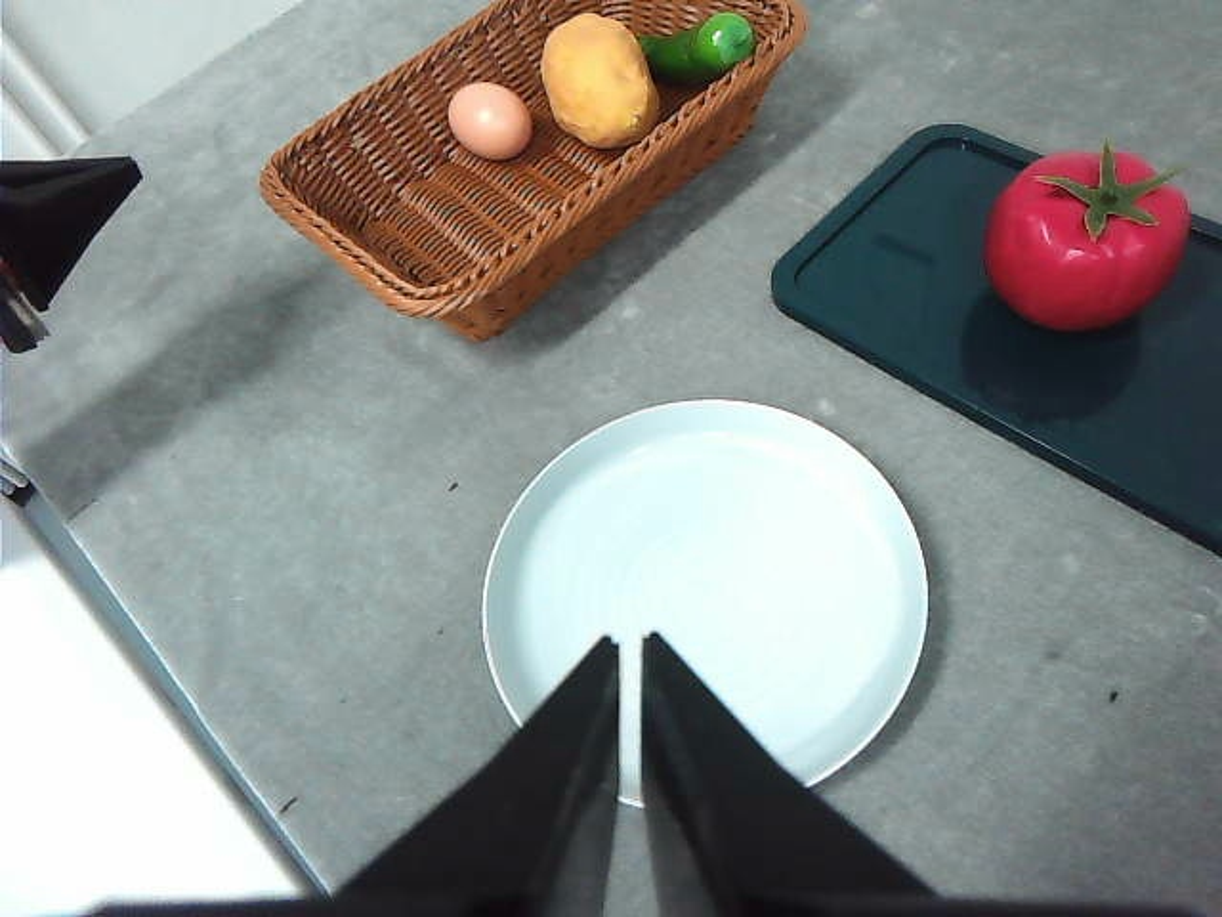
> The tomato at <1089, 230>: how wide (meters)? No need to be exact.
0.08 meters
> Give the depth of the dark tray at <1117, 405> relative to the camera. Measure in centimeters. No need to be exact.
38 centimeters
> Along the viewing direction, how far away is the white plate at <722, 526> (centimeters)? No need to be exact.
39 centimeters
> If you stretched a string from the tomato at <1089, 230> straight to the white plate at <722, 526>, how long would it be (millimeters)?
197 millimeters
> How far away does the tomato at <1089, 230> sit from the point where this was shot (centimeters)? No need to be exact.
36 centimeters
